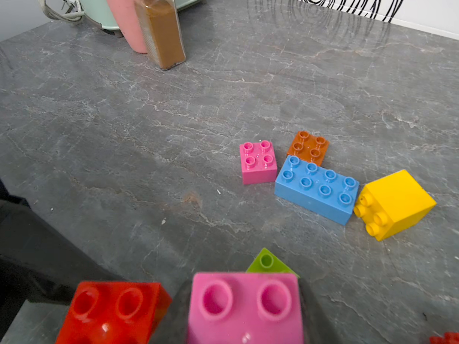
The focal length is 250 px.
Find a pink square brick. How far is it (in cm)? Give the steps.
Position in the image: (244, 313)
Edge pixels: (188, 323), (301, 323)
Size in the image = 301 - 188 = 113 px
Actual size ≈ 3.0 cm
Depth = focal length · actual size / size in the image = 250 · 3.0 / 113 = 6.6 cm
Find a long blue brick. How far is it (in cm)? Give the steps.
Position in the image: (309, 185)
Edge pixels: (280, 171), (354, 204)
Size in the image = √((354 - 280)² + (204 - 171)²) = 81 px
Actual size ≈ 6.2 cm
Depth = focal length · actual size / size in the image = 250 · 6.2 / 81 = 19.1 cm
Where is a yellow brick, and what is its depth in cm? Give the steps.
Position in the image: (394, 203)
Edge pixels: (366, 227), (416, 181)
Size in the image = √((416 - 366)² + (227 - 181)²) = 68 px
Actual size ≈ 5.1 cm
Depth = focal length · actual size / size in the image = 250 · 5.1 / 68 = 18.8 cm
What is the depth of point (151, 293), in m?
0.091
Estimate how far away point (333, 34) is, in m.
0.407
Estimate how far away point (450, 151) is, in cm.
25.3
